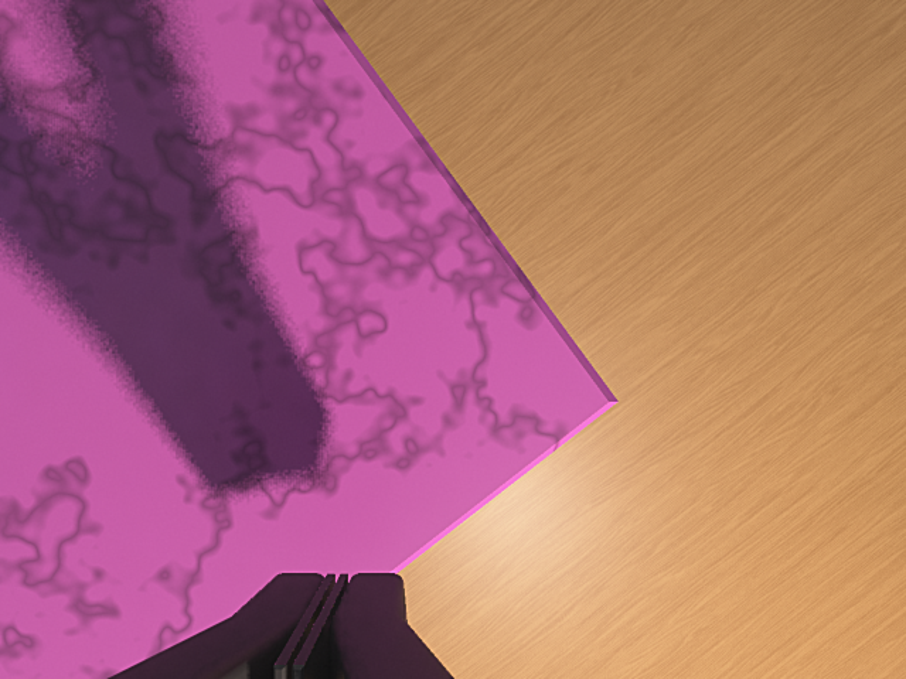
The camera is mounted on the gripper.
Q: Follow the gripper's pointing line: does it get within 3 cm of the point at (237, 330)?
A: no
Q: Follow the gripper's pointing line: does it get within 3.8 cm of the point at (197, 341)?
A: no
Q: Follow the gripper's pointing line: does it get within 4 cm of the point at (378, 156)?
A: no
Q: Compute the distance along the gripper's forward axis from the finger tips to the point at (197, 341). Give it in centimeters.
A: 0.8 cm
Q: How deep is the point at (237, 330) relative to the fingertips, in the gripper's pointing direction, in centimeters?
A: 0.8 cm
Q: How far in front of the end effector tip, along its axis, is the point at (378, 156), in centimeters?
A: 0.6 cm
